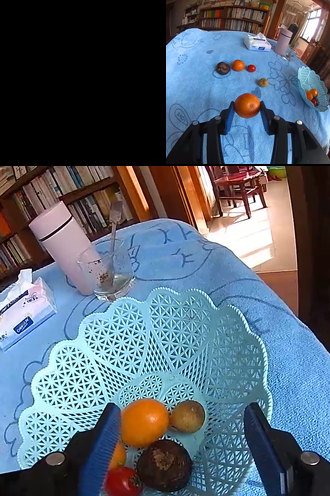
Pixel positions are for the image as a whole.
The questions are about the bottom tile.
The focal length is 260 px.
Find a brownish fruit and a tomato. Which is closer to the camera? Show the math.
Brownish fruit: pixel (187, 416), depth ≈ 19.2 cm
Tomato: pixel (122, 484), depth ≈ 15.9 cm
Compare the depths: 15.9 < 19.2
Answer: tomato
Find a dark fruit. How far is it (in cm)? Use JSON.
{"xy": [164, 465], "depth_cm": 16.3}
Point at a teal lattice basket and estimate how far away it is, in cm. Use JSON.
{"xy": [183, 337], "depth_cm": 23.8}
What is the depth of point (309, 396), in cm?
16.2
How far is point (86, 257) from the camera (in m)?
0.360
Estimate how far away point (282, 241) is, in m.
1.852
